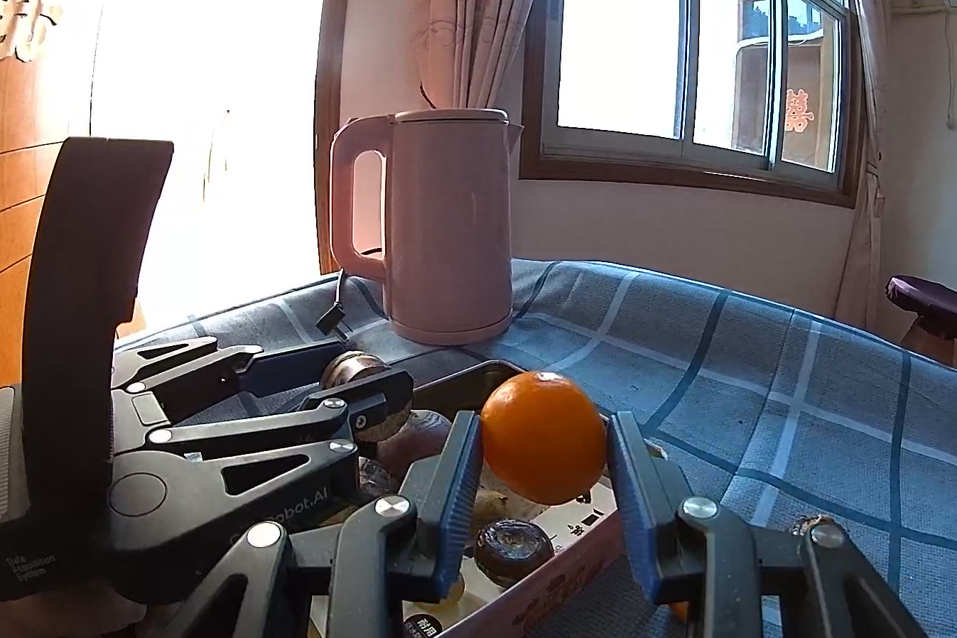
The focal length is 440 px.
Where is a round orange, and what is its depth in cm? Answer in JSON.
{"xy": [542, 429], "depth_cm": 11.1}
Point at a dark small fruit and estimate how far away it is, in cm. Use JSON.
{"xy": [510, 550], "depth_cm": 18.0}
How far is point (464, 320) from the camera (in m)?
0.43
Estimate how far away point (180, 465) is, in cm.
7.7
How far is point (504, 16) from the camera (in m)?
0.87
